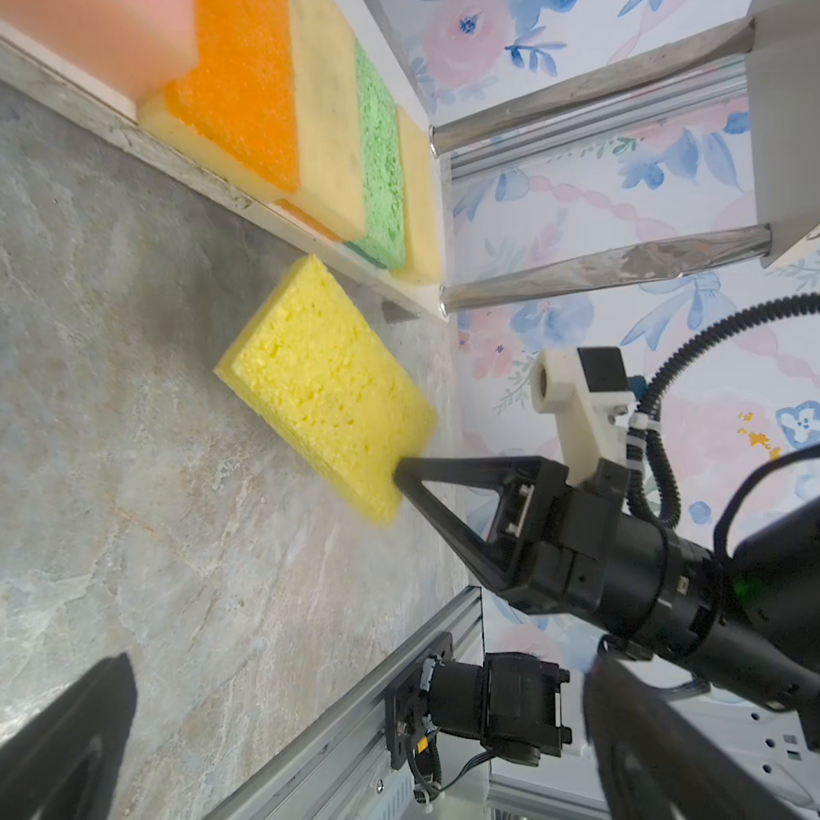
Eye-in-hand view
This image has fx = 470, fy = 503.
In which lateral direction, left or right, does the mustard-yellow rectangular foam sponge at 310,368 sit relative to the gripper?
Left
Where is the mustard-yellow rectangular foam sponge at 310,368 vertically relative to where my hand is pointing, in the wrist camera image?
3 mm up
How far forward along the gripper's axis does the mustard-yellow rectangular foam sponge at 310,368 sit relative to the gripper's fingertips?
147 mm
